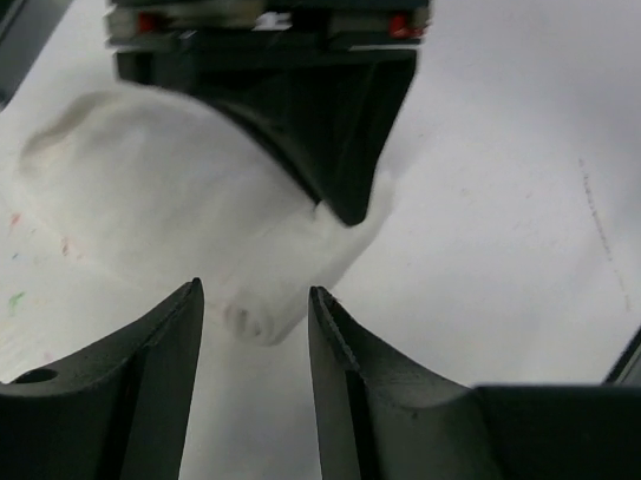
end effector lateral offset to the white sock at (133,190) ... left 6.5 cm
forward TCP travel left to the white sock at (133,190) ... 8.3 cm
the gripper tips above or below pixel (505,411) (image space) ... above
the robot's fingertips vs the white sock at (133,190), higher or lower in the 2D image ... lower
